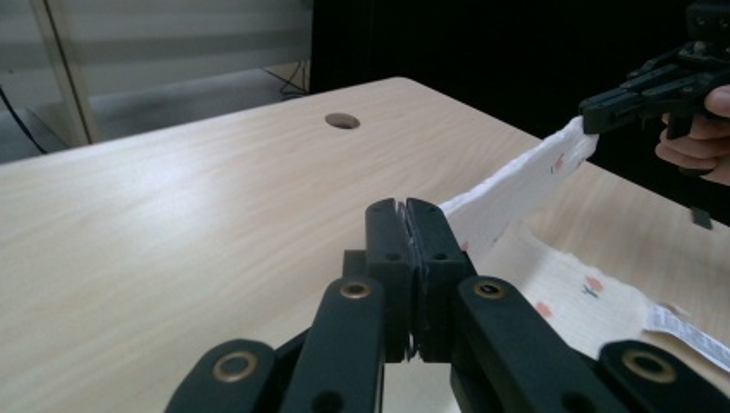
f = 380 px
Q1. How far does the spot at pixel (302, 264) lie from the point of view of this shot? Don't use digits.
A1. Thirty centimetres

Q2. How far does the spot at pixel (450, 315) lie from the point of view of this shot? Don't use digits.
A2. Eight centimetres

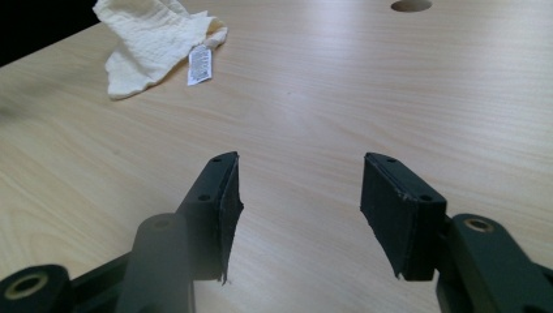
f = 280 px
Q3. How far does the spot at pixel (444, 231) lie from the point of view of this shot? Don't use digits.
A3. Seven centimetres

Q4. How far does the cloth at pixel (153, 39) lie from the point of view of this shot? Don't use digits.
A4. Thirty-seven centimetres

